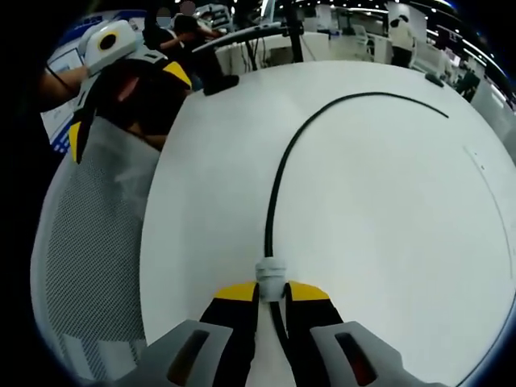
> Could you tell me whether the gland located at (x=270, y=273) would fit into a gap 0.032 m wide? Answer yes or no.
yes
> What's the distance from my viewpoint to the gland located at (x=270, y=273)? Reply in plain English.
The camera sees the gland located at (x=270, y=273) at a depth of 0.109 m.
